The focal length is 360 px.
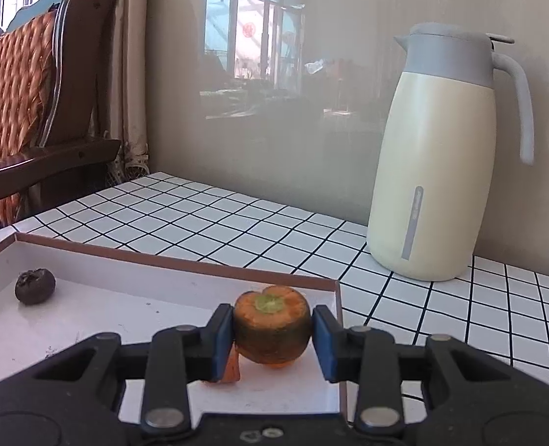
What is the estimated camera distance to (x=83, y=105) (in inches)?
23.97

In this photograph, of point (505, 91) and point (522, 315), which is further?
point (505, 91)

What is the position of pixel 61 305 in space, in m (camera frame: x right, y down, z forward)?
(-0.195, 0.075, 0.289)

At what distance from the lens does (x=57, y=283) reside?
318mm

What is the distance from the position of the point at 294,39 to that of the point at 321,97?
10.2 centimetres

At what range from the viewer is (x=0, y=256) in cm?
29.3

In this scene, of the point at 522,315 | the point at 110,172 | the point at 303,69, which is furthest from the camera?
the point at 110,172

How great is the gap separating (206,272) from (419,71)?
280 millimetres

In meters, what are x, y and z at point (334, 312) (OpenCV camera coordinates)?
(0.045, 0.067, 0.267)

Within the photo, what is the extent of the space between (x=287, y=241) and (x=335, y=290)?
6.78 inches

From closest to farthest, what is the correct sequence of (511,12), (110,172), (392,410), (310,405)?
1. (392,410)
2. (310,405)
3. (511,12)
4. (110,172)

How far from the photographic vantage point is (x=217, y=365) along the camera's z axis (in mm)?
94

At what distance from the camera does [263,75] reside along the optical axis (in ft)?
1.813

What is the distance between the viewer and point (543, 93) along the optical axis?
354mm

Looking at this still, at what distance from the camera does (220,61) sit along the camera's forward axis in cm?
58.3

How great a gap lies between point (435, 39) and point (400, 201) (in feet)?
0.563

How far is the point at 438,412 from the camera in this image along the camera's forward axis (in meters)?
0.056

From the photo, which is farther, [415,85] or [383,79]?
[383,79]

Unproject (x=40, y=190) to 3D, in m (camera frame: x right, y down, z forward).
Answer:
(-0.411, -0.058, 0.552)

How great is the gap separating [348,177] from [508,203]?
0.237 meters

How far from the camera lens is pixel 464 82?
304 mm

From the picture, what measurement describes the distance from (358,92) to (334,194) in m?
0.158

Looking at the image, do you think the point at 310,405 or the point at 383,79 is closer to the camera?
the point at 310,405
